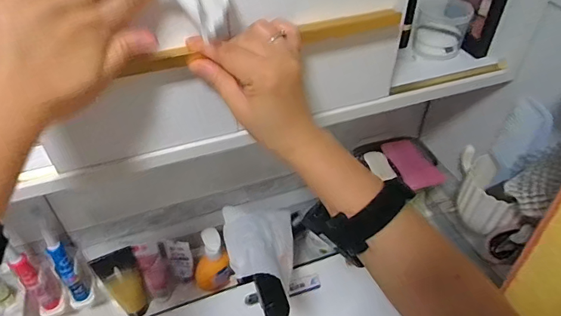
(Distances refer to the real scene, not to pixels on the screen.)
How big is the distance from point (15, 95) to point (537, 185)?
0.505m

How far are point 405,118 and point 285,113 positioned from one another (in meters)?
0.429

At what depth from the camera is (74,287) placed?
0.605 metres

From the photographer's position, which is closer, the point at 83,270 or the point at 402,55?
the point at 402,55

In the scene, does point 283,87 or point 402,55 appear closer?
point 283,87

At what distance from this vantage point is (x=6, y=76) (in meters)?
0.243

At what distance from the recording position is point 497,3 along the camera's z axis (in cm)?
47.1

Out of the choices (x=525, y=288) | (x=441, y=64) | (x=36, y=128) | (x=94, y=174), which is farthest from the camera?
(x=441, y=64)

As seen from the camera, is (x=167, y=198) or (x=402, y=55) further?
(x=167, y=198)

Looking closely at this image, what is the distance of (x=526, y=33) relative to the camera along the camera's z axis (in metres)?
0.467

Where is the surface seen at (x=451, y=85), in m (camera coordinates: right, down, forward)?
(0.194, -0.083, 0.470)

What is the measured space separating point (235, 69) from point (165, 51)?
0.063 meters

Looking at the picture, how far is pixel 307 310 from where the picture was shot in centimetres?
66.9

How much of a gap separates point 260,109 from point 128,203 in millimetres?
420

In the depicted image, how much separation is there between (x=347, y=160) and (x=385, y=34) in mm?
145

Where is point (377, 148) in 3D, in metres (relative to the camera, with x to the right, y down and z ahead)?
(0.152, -0.016, 0.651)

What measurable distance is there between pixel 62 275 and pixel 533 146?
638 mm

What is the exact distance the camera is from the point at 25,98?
0.248 m

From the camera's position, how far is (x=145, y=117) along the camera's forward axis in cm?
38.5

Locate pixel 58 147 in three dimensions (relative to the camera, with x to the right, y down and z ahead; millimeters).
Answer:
(-200, -10, 360)

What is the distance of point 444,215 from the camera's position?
2.245 ft

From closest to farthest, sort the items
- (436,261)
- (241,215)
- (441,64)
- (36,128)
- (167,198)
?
(36,128) → (436,261) → (441,64) → (241,215) → (167,198)

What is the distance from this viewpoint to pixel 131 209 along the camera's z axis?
0.634 m
